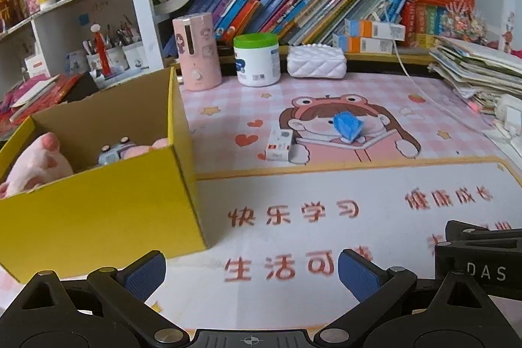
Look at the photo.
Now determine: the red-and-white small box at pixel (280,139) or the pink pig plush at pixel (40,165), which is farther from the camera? the red-and-white small box
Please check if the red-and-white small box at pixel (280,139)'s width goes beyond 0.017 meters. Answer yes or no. yes
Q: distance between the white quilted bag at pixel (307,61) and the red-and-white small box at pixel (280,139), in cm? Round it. about 27 centimeters
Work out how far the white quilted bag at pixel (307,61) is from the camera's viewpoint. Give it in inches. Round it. about 21 inches
